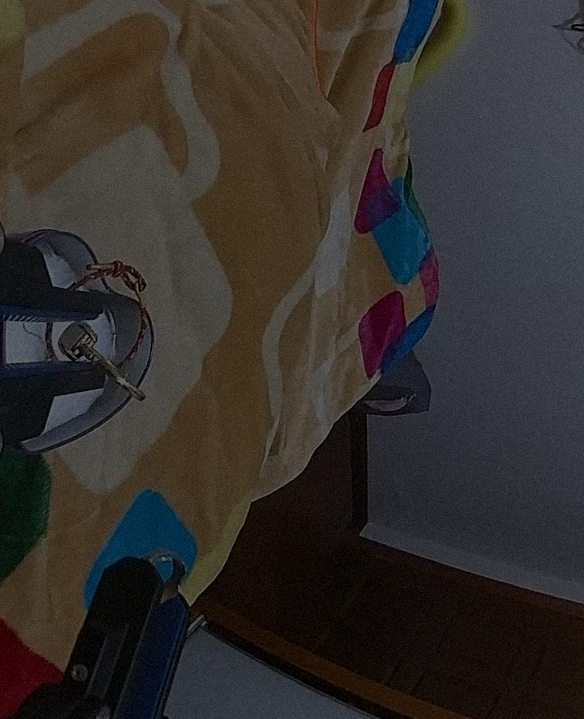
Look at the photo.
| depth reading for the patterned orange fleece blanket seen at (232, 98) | 30 cm |
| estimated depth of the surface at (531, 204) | 127 cm |
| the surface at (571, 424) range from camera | 151 cm |
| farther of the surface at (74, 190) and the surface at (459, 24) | The surface at (459, 24) |
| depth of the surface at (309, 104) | 38 cm |
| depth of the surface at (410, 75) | 68 cm |
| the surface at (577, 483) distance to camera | 159 cm |
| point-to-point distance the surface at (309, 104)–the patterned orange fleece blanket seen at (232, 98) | 11 cm |
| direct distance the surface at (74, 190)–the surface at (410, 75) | 64 cm |
